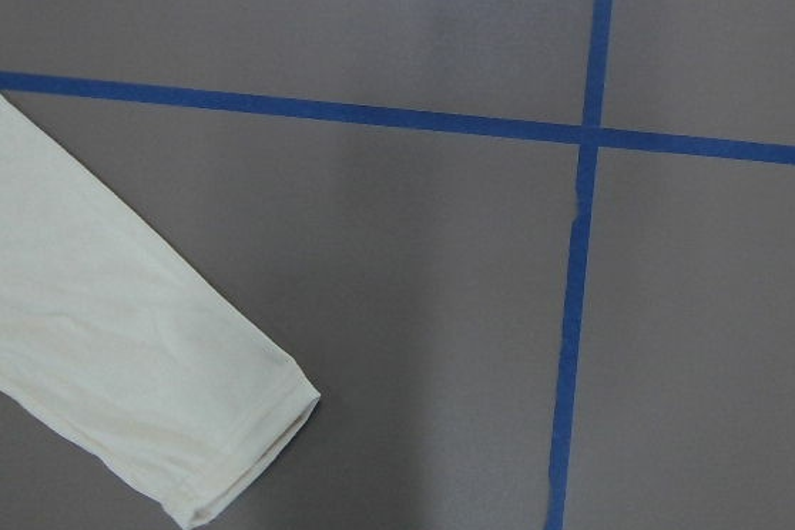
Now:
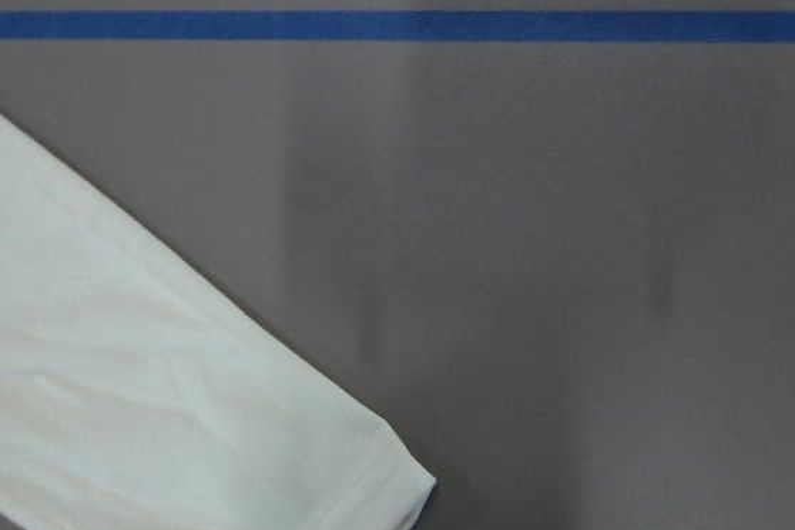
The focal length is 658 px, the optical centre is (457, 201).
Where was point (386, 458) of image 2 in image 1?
[291, 381]
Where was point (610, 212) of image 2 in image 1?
[444, 235]
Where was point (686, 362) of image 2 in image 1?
[483, 331]
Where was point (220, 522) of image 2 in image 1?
[177, 420]
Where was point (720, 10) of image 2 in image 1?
[517, 119]
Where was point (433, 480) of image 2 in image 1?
[319, 395]
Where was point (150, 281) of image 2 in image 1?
[147, 258]
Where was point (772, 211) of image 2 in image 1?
[540, 241]
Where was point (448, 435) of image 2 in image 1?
[332, 370]
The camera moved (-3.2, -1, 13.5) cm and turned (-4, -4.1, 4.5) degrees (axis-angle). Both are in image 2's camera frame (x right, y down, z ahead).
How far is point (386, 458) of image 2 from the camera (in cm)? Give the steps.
Same point in image 1: (291, 381)
Lens distortion: small
Corrected for the turn = (291, 381) rotated by (4, 4.1, -4.5) degrees = (355, 340)
Parallax in y = 340 - 458 = -118 px
Pixels from centre = 340 - 201 = 139 px
Depth = (focal length × move down - pixels from centre × move ahead) / parallax = (658 × (-1) - 139 × 13.5) / (-118) = (-658 - 1876.5) / (-118) = -2534.5 / (-118) = 21.5 cm
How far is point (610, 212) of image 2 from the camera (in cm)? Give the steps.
Same point in image 1: (444, 235)
Lens distortion: small
Corrected for the turn = (444, 235) rotated by (4, 4.1, -4.5) degrees = (492, 188)
Parallax in x = 492 - 610 = -118 px
Pixels from centre = 492 - 457 = 35 px
Depth = (focal length × move right - pixels from centre × move ahead) / parallax = (658 × (-3.2) - 35 × 13.5) / (-118) = (-2105.6 - 472.5) / (-118) = -2578.1 / (-118) = 21.8 cm
